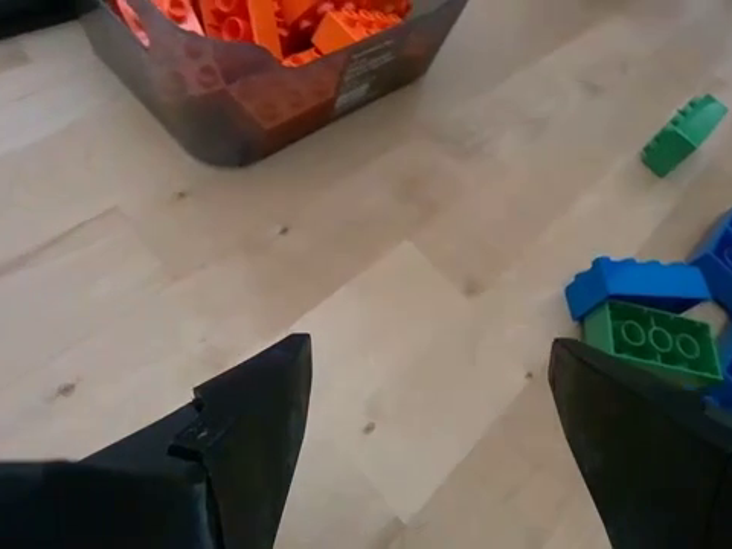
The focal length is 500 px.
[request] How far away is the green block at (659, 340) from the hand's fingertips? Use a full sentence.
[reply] The green block at (659, 340) sits 19.9 centimeters from the gripper's fingertips.
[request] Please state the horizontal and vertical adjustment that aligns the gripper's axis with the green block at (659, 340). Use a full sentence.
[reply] In the tool frame, pointing the fingers straight at the green block at (659, 340) calls for a shift of 13.2 centimeters to the right and 6.2 centimeters down.
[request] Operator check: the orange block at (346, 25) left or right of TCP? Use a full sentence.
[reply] For alignment with the orange block at (346, 25), the direction of travel is left.
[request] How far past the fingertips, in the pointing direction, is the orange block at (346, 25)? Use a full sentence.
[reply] Counting only the direction the gripper points, the orange block at (346, 25) is ahead of the jaw tips by 18.6 centimeters.
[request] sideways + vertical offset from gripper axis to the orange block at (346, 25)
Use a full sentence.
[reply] To line the gripper up with the orange block at (346, 25) in its own frame, it should move 3.1 centimeters to the left and 9.3 centimeters up.
